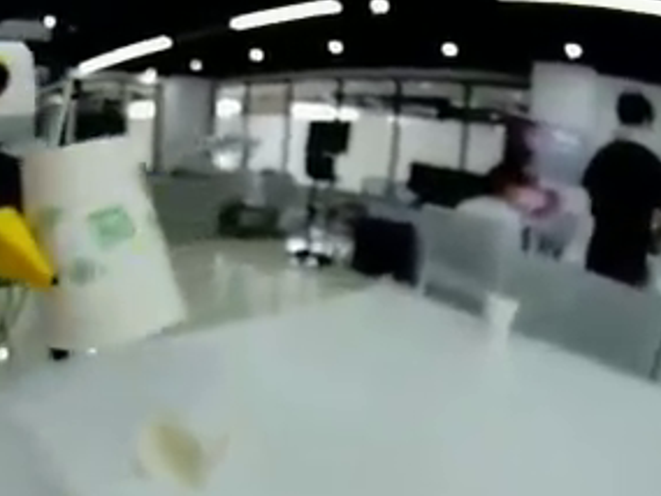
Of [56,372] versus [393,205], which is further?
[393,205]

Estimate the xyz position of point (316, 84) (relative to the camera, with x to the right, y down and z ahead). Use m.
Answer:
(-0.102, -2.232, 6.471)

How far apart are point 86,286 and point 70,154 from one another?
0.06 m

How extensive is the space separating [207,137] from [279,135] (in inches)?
37.67

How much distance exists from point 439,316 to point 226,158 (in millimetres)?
5650

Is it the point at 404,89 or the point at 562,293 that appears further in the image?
the point at 404,89

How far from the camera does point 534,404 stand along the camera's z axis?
719 millimetres

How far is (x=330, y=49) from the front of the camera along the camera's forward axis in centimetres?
627.4

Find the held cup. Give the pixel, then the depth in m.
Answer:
(103, 246), 0.177 m

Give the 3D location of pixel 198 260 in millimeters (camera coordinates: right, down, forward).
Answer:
(-1312, 120, 4766)

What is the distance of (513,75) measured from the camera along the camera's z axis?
545.2cm

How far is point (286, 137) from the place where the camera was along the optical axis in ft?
21.24

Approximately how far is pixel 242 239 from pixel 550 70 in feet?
14.10

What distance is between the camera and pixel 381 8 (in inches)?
181.66

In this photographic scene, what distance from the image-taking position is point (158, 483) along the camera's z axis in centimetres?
40.7

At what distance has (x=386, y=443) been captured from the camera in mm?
552

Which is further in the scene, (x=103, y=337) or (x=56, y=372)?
(x=56, y=372)

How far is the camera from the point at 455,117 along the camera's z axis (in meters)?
5.99
